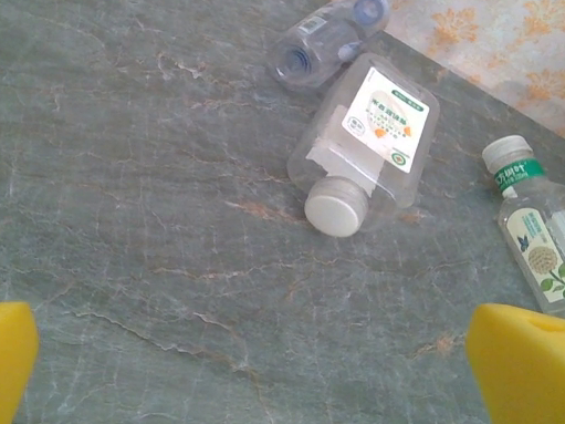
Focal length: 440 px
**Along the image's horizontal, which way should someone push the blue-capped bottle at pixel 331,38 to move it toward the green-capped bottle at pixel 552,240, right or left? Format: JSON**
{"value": "right"}

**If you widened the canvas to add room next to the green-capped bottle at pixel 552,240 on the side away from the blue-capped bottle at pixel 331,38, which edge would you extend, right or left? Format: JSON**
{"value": "right"}

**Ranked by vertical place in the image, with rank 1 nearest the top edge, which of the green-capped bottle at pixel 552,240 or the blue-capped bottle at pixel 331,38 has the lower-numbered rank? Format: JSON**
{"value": "the blue-capped bottle"}

